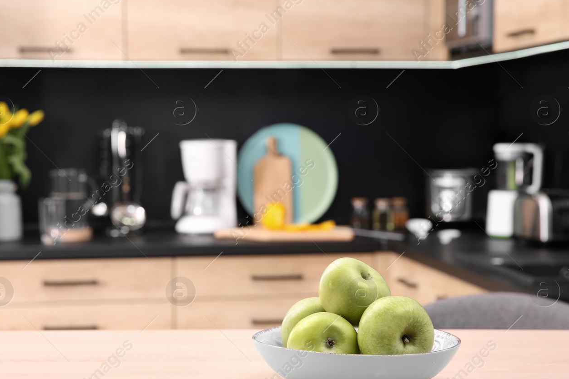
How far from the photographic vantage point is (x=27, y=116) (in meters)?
2.86

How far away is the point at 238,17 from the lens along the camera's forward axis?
2.78 meters

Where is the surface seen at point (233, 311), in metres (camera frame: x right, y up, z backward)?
(-0.18, -0.43, -2.55)

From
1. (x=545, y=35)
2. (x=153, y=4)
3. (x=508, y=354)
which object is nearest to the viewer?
(x=508, y=354)

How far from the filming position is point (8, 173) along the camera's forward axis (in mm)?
2763

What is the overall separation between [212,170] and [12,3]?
3.11 feet

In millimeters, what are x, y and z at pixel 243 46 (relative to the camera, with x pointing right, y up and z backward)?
(-156, 540, -2782)

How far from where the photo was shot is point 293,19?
9.23 ft

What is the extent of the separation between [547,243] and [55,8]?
1.89 meters

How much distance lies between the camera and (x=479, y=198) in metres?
3.18

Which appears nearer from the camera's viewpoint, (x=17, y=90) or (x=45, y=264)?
(x=45, y=264)

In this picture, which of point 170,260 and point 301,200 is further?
point 301,200

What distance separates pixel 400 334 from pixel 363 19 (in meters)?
2.26

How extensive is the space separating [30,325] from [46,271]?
0.19 m

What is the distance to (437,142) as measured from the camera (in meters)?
3.30

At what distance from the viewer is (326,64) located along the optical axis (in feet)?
9.81

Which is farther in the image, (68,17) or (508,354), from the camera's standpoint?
(68,17)

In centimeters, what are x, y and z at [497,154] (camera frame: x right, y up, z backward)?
(81, 13, -281)

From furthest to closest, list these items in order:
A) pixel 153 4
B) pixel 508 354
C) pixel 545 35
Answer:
pixel 153 4 → pixel 545 35 → pixel 508 354

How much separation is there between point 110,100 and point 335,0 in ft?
3.34

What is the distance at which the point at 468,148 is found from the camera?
10.9 ft

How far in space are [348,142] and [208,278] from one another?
102cm

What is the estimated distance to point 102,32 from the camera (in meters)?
2.71
